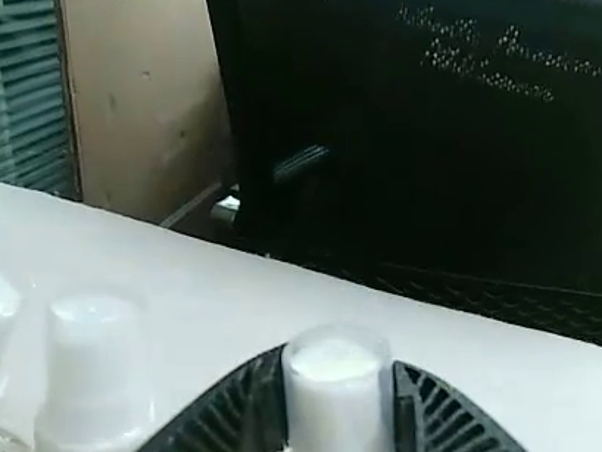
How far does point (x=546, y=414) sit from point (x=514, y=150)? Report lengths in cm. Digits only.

23.2

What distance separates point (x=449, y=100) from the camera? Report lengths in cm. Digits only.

50.8

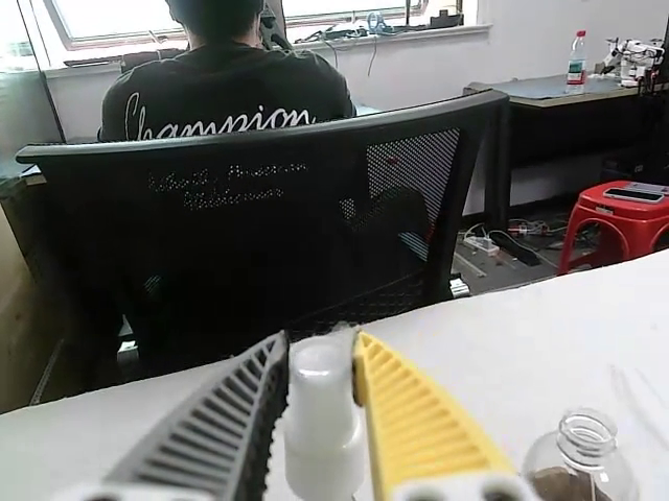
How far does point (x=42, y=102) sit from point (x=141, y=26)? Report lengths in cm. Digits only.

49.7

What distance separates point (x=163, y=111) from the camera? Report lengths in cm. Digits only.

70.8

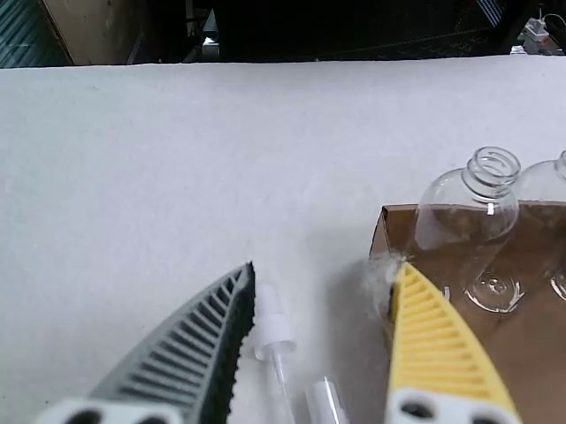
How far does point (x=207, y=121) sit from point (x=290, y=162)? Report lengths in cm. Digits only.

7.6

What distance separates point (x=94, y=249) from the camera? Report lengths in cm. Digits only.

25.1

